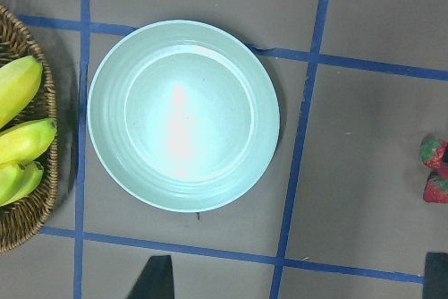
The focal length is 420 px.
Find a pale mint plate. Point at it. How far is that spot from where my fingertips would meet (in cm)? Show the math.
Where the fingertips would meet: pixel (297, 263), depth ~ 15.9 cm
Pale mint plate: pixel (183, 117), depth ~ 44.4 cm
Ahead = object depth - fingertip depth = 44.4 - 15.9 = 28.5 cm
Right of the fingertips ~ -10.0 cm
Down from the fingertips ~ -8.5 cm
Straight-line distance = sqrt(ahead**2 + right**2 + down**2) = sqrt(28.5**2 + (-10.0)**2 + (-8.5)**2) = 31.4 cm
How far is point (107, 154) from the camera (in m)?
0.44
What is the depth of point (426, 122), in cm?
44.8
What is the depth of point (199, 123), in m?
0.45
